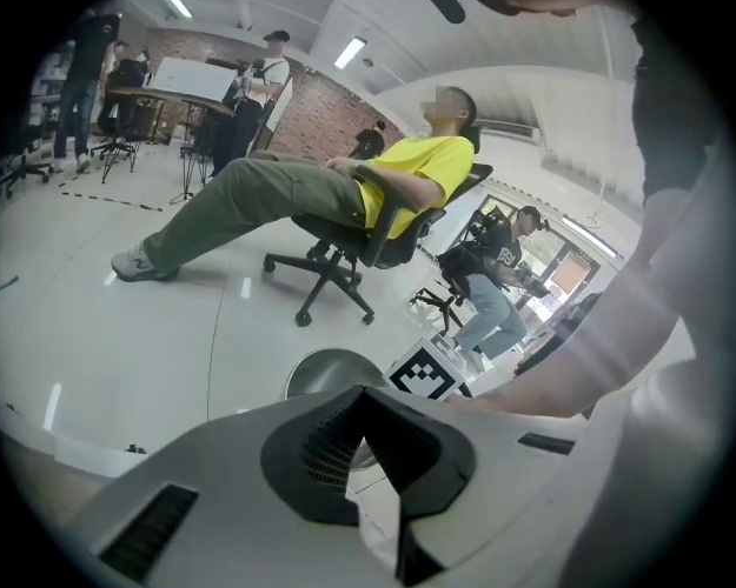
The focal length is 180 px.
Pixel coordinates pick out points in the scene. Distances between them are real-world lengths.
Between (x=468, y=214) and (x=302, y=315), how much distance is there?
582.3 cm

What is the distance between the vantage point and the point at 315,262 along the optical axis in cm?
89.2

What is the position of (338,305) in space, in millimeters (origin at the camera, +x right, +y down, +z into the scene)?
(-163, 62, 981)

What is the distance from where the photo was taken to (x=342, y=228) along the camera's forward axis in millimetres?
586

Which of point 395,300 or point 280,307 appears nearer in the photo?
point 280,307

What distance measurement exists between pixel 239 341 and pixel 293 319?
0.248 meters

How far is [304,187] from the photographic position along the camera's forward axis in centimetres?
45.6

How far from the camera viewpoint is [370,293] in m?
1.306

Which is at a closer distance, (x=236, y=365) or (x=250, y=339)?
(x=236, y=365)

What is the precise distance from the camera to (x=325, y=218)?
0.542m

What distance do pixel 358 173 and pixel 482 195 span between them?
19.255ft

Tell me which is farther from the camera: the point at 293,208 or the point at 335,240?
the point at 335,240

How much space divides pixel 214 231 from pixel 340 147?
14.213 ft

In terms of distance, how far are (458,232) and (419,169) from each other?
540.8 cm

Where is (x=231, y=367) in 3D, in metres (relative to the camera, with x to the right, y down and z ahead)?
(-0.417, 0.225, 0.443)

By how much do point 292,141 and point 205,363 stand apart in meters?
4.412

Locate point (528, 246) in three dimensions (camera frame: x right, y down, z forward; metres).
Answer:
(4.166, -1.250, 3.705)

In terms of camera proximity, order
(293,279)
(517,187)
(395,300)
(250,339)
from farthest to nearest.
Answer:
(517,187) → (395,300) → (293,279) → (250,339)

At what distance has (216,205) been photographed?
1.282 feet

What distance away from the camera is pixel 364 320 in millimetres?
984

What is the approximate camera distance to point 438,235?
5333 millimetres

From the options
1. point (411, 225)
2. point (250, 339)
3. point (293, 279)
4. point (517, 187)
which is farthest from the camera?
point (517, 187)

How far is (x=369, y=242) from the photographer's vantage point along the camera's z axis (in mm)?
605
